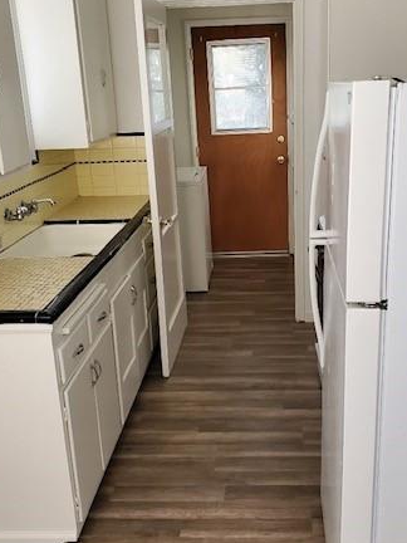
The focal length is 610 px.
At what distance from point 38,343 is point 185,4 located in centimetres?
255

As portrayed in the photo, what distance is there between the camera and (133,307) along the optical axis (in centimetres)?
317

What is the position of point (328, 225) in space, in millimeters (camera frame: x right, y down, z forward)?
(395, -145, 1908)

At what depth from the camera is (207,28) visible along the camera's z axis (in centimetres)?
525

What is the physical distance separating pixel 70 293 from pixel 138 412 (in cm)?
117

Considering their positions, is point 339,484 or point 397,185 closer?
point 397,185

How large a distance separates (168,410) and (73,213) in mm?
1239

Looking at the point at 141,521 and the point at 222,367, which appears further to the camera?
the point at 222,367

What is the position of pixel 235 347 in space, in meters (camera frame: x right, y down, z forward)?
(0.20, 0.47, 3.79)

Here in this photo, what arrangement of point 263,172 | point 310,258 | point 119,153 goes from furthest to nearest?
1. point 263,172
2. point 119,153
3. point 310,258

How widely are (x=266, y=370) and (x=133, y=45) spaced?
2.13m

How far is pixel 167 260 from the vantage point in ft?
11.6

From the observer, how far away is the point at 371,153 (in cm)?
132

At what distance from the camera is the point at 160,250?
328 cm

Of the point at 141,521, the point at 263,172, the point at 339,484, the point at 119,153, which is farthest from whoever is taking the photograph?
the point at 263,172

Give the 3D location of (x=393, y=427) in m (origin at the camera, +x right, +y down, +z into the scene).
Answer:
(0.47, 0.39, 1.48)

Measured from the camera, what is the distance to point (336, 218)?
5.49 feet

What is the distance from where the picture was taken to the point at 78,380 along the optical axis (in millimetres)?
2250

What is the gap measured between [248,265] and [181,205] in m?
1.03

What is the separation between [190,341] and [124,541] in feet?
5.73

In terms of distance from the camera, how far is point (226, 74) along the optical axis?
537 centimetres

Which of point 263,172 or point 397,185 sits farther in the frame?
point 263,172

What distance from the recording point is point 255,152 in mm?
5474
